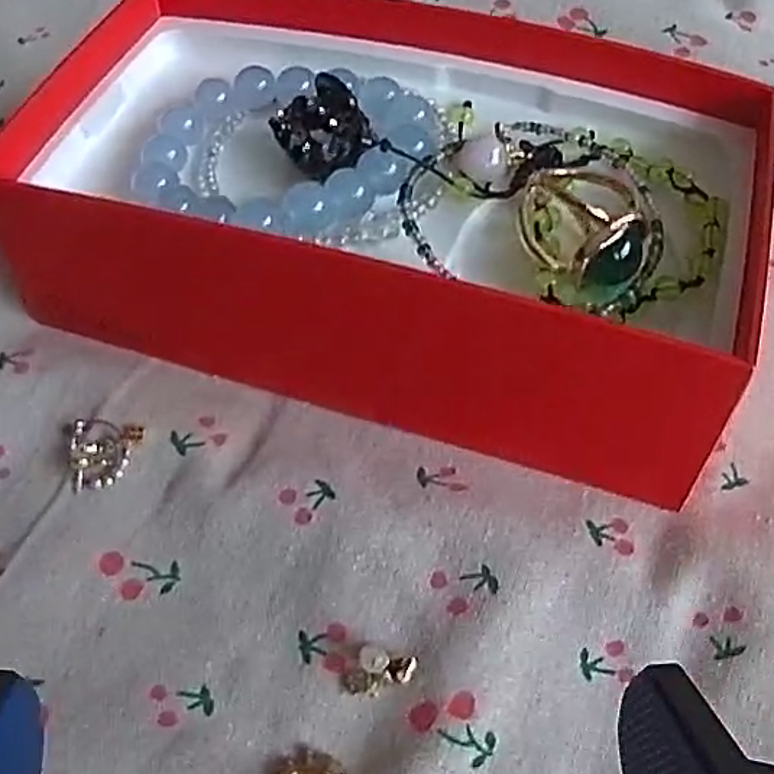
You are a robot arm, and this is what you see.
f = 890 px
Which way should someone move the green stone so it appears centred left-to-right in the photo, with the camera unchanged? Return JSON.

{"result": "left"}

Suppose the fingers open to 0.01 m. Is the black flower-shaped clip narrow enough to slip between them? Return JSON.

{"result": false}

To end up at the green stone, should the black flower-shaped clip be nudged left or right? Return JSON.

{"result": "right"}

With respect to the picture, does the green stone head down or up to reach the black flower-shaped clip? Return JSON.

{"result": "up"}

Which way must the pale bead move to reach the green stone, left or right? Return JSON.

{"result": "right"}

